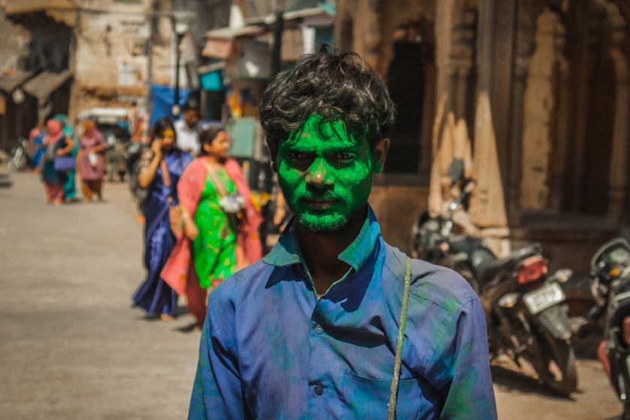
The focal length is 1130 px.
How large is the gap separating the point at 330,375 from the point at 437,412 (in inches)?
9.2

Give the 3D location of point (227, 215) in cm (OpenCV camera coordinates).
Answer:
(-69, 4, 894)

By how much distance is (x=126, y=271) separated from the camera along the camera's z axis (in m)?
13.0

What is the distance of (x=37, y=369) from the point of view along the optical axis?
25.7 ft

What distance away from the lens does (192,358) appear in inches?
329

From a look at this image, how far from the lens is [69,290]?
11417 millimetres

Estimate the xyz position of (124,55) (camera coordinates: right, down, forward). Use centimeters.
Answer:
(-693, -562, 4129)

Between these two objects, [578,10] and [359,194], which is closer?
[359,194]

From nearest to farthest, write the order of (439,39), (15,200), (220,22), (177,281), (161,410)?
(161,410) → (177,281) → (439,39) → (15,200) → (220,22)

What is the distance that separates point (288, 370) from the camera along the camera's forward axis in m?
2.28

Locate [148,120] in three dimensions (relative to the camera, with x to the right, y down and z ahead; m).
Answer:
(-4.79, -2.57, 32.65)

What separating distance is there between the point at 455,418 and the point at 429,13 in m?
12.3

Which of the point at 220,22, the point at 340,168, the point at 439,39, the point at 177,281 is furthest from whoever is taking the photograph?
the point at 220,22

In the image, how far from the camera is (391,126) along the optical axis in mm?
2480

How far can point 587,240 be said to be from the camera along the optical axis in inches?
410

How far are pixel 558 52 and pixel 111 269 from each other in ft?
19.8

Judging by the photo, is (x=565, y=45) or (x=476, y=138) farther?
(x=565, y=45)

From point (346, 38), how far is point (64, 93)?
95.2 feet

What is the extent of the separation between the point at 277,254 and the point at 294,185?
6.0 inches

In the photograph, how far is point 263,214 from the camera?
38.8 ft

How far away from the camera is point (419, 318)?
2255 millimetres

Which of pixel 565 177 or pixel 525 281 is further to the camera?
pixel 565 177

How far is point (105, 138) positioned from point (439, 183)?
22112 millimetres
